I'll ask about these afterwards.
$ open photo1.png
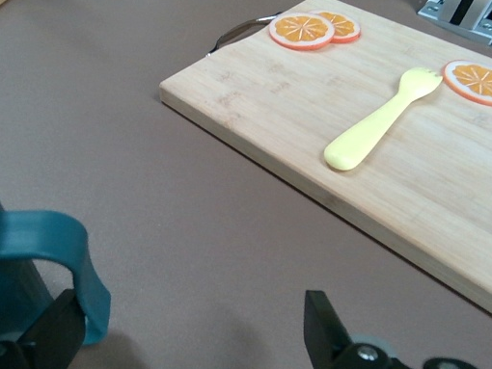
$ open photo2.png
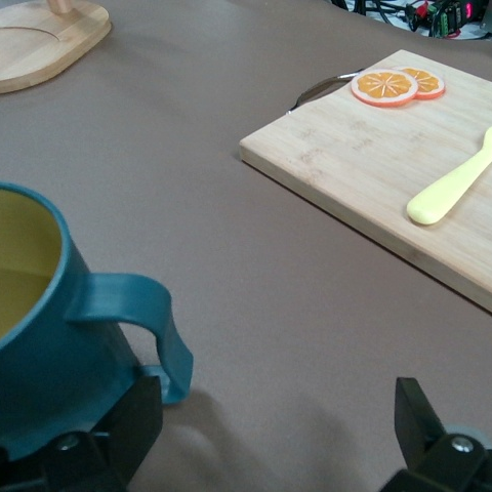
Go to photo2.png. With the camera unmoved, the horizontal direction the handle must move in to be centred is right.
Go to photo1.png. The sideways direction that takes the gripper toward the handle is right.
